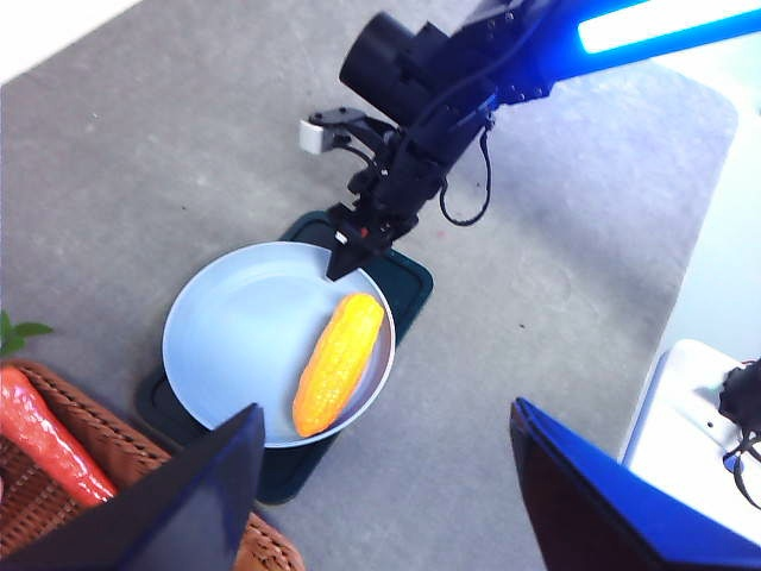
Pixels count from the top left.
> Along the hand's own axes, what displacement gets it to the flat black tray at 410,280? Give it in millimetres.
Move the gripper 21 millimetres right, 121 millimetres down and 428 millimetres forward.
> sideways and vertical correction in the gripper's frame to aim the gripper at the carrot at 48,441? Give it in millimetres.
The in-plane displacement from the gripper axis to the carrot at 48,441 amounts to 247 millimetres left and 171 millimetres down.
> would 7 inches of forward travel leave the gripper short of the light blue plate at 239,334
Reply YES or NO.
YES
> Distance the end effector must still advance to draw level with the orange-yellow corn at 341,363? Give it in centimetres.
30.9 centimetres in the pointing direction.
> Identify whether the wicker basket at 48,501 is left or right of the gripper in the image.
That's left.
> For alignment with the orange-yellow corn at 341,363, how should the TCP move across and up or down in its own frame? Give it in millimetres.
You'd move 42 millimetres left and 155 millimetres down.
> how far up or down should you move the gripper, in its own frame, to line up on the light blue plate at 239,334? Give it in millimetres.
It's 152 millimetres down in the gripper's frame.
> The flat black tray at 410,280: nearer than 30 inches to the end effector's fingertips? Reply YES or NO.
YES
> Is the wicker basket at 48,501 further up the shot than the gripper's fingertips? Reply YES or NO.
NO.
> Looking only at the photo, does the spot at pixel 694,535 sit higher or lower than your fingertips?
In the photo, the spot at pixel 694,535 appears lower than the fingertips.
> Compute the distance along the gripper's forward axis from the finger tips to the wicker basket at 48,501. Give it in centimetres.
The wicker basket at 48,501 is 22.5 centimetres ahead.
